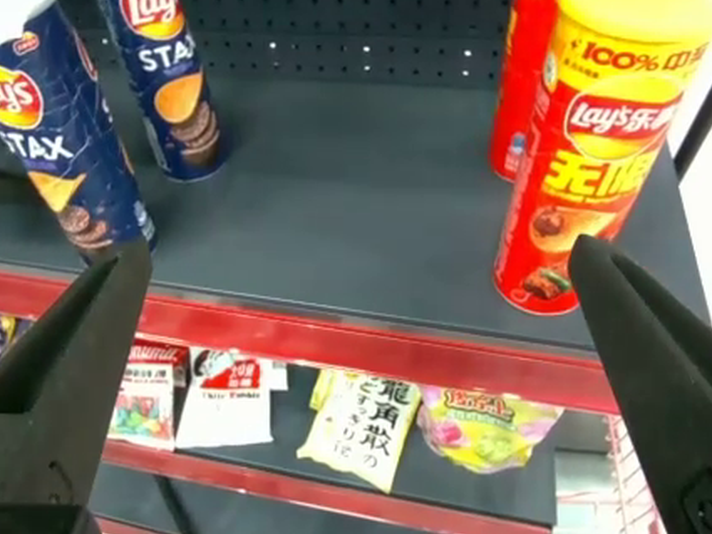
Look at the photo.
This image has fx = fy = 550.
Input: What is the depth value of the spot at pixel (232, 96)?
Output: It's roughly 58cm from the lens.
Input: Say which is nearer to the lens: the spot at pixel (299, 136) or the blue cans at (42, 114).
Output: The blue cans at (42, 114), it seems.
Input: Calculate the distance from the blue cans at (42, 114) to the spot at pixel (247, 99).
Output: Just about 29cm.
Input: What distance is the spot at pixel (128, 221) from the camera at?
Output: Maybe 39cm.
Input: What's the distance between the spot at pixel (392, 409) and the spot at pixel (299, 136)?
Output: I get 40cm.
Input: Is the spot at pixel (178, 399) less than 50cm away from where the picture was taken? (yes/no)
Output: no
